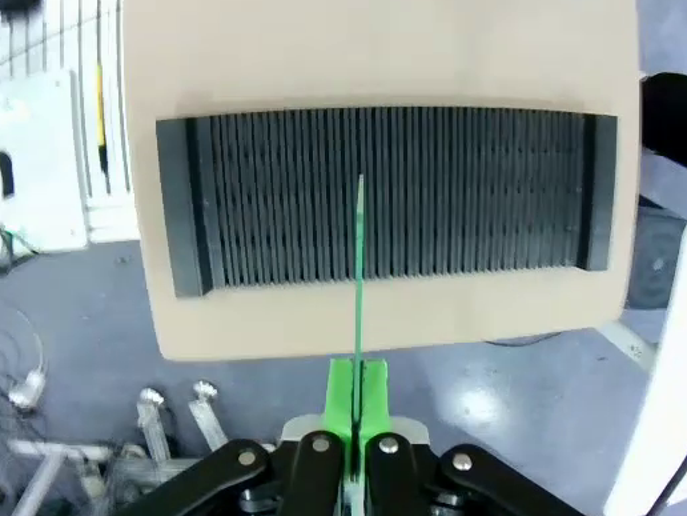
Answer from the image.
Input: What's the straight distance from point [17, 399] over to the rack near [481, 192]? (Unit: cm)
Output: 175.0 centimetres.
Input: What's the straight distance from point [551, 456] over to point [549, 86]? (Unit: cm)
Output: 177.2 centimetres.
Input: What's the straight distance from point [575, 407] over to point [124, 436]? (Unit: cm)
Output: 175.8 centimetres.
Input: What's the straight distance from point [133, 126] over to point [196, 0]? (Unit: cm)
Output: 14.6 centimetres.
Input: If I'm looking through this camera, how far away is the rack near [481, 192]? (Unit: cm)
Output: 48.8 centimetres.
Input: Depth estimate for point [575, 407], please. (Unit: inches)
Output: 66.8 inches.
